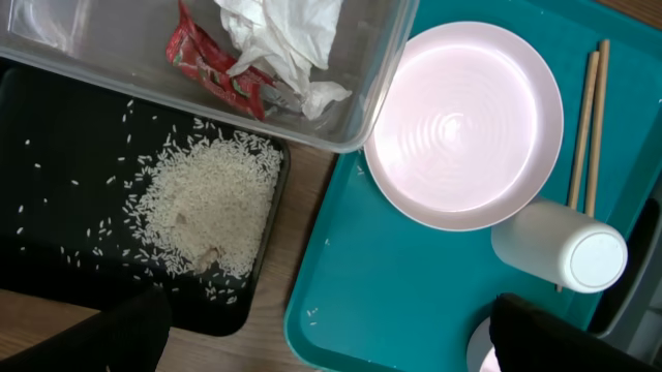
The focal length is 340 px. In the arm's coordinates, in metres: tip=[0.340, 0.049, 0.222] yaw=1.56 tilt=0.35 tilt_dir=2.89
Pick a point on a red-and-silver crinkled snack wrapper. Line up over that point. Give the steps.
Red-and-silver crinkled snack wrapper: pixel (193, 53)
Where the gripper would land: (311, 194)
Offset right in the picture ≈ -0.090 m
Offset up in the picture ≈ 0.115 m
Picture right, in the arm's axes = (cos(yaw), sin(yaw)) = (cos(1.56), sin(1.56)) = (0.011, 1.000)
Picture up, in the arm's axes = (-sin(yaw), cos(yaw)) = (-1.000, 0.011)
Move = offset right × picture right + offset up × picture up = -0.090 × (0.011, 1.000) + 0.115 × (-1.000, 0.011) = (-0.116, -0.089) m
Target = tip + move = (0.340, 0.049) + (-0.116, -0.089) = (0.224, -0.040) m
Distance to move = √((-0.116)² + (-0.089)²) = 0.146 m
Lined up already (within 0.02 m)? 0.146 ≥ 0.02, so no
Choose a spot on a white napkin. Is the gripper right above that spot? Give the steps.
White napkin: pixel (281, 30)
Where the gripper would land: (311, 194)
Offset right in the picture ≈ -0.023 m
Offset up in the picture ≈ 0.132 m
Picture right, in the arm's axes = (cos(yaw), sin(yaw)) = (cos(1.56), sin(1.56)) = (0.011, 1.000)
Picture up, in the arm's axes = (-sin(yaw), cos(yaw)) = (-1.000, 0.011)
Move = offset right × picture right + offset up × picture up = -0.023 × (0.011, 1.000) + 0.132 × (-1.000, 0.011) = (-0.132, -0.022) m
Target = tip + move = (0.340, 0.049) + (-0.132, -0.022) = (0.208, 0.027) m
Distance to move = √((-0.132)² + (-0.022)²) = 0.134 m
Lined up (within 0.02 m)? 0.134 ≥ 0.02, so no
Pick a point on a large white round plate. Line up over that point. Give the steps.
Large white round plate: pixel (462, 145)
Where the gripper would land: (311, 194)
Offset right in the picture ≈ 0.144 m
Offset up in the picture ≈ 0.049 m
Picture right, in the arm's axes = (cos(yaw), sin(yaw)) = (cos(1.56), sin(1.56)) = (0.011, 1.000)
Picture up, in the arm's axes = (-sin(yaw), cos(yaw)) = (-1.000, 0.011)
Move = offset right × picture right + offset up × picture up = 0.144 × (0.011, 1.000) + 0.049 × (-1.000, 0.011) = (-0.047, 0.145) m
Target = tip + move = (0.340, 0.049) + (-0.047, 0.145) = (0.293, 0.194) m
Distance to move = √((-0.047)² + 0.145²) = 0.152 m
Lined up already (within 0.02 m)? 0.152 ≥ 0.02, so no
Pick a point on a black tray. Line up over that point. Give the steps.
Black tray: pixel (60, 113)
Where the gripper would land: (311, 194)
Offset right in the picture ≈ -0.221 m
Offset up in the picture ≈ 0.074 m
Picture right, in the arm's axes = (cos(yaw), sin(yaw)) = (cos(1.56), sin(1.56)) = (0.011, 1.000)
Picture up, in the arm's axes = (-sin(yaw), cos(yaw)) = (-1.000, 0.011)
Move = offset right × picture right + offset up × picture up = -0.221 × (0.011, 1.000) + 0.074 × (-1.000, 0.011) = (-0.076, -0.220) m
Target = tip + move = (0.340, 0.049) + (-0.076, -0.220) = (0.264, -0.171) m
Distance to move = √((-0.076)² + (-0.220)²) = 0.233 m
Lined up already (within 0.02 m)? 0.233 ≥ 0.02, so no
